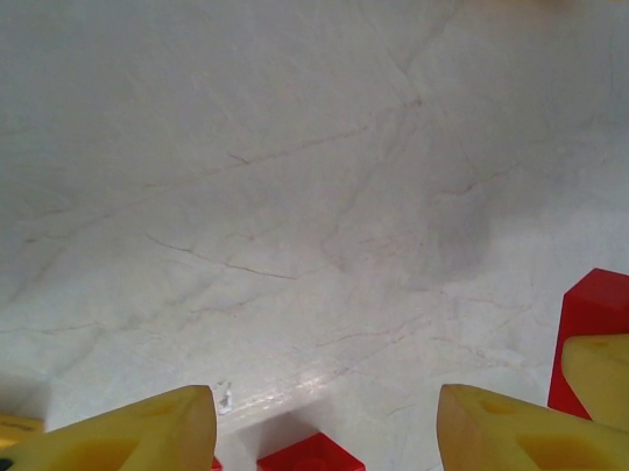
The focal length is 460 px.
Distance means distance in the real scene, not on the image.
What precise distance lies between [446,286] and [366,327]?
0.054m

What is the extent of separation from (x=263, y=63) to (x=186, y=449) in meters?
0.146

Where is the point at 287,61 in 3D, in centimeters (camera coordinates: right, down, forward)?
(-1.1, -7.0, 18.4)

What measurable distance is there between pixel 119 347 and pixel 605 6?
1.182 feet

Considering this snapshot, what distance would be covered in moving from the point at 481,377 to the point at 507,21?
0.200 metres

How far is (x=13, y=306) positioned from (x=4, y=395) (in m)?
0.027

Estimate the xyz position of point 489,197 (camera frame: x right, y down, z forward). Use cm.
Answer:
(9.6, -2.1, 24.9)

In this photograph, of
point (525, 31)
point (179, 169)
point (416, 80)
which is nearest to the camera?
point (179, 169)

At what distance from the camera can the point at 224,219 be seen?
17.3 centimetres

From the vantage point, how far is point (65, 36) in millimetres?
144

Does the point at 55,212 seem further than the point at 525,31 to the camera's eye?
No

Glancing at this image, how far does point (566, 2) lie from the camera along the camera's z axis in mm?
282

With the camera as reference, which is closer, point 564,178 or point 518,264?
point 518,264

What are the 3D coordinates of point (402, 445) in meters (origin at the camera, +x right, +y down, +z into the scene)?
(0.043, 0.104, 0.223)

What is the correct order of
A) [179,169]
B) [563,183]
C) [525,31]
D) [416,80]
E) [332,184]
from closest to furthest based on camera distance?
[179,169]
[332,184]
[416,80]
[525,31]
[563,183]

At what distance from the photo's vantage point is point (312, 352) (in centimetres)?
19.5

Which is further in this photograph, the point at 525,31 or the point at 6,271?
the point at 525,31

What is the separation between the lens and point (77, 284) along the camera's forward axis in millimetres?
148

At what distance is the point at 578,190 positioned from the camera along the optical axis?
29.4 cm

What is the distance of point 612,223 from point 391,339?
210mm

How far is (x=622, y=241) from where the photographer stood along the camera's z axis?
1.070 feet

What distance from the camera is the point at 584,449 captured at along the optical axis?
67 millimetres

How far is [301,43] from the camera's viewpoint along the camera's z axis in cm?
18.7
